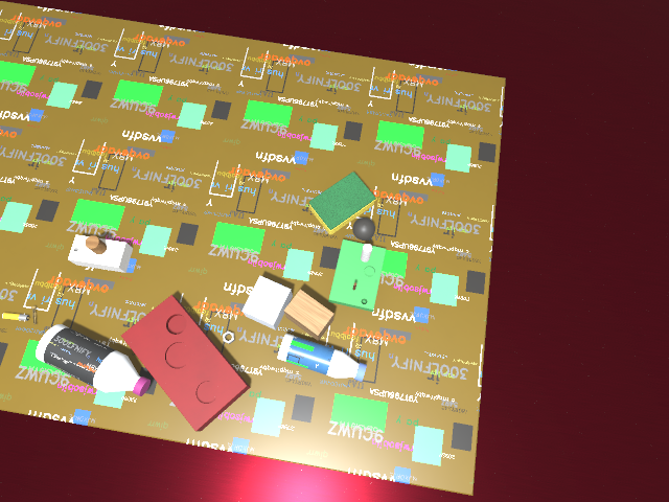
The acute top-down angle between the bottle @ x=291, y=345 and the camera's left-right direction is 18 degrees.
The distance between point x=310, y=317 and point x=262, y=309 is 85 mm.
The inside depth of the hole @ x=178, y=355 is 6 mm.
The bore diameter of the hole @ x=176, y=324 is 35 mm.
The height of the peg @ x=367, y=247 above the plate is 59 mm.
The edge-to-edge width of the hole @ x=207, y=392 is 37 mm.
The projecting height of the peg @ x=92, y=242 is 34 mm.
